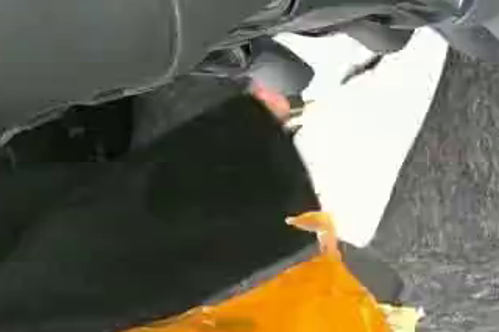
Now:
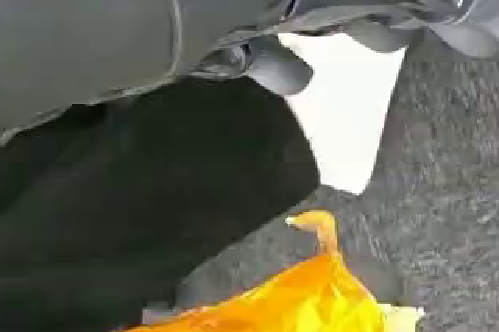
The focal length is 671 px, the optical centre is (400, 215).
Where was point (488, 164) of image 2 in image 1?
[490, 243]
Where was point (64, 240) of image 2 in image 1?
[66, 293]
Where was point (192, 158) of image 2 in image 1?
[200, 213]
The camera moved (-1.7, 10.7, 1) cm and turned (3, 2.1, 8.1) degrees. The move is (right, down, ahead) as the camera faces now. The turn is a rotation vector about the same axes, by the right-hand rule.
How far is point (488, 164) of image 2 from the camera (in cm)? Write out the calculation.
Same point in image 1: (490, 243)
Lens distortion: small
With the camera's turn undone = (490, 243) rotated by (-3, -2.1, -8.1) degrees = (471, 267)
Parallax in y = 267 − 164 = 103 px
Pixels from centre = 267 − 215 = 52 px
Depth = (focal length × move down − pixels from centre × move ahead) / parallax = (671 × 10.7 − 52 × 1) / 103 = (7179.7 − 52) / 103 = 7127.7 / 103 = 69.2 cm
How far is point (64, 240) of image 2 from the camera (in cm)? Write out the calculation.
Same point in image 1: (66, 293)
Lens distortion: small
With the camera's turn undone = (66, 293) rotated by (-3, -2.1, -8.1) degrees = (49, 380)
Parallax in y = 380 − 240 = 140 px
Pixels from centre = 380 − 215 = 165 px
Depth = (focal length × move down − pixels from centre × move ahead) / parallax = (671 × 10.7 − 165 × 1) / 140 = (7179.7 − 165) / 140 = 7014.7 / 140 = 50.1 cm
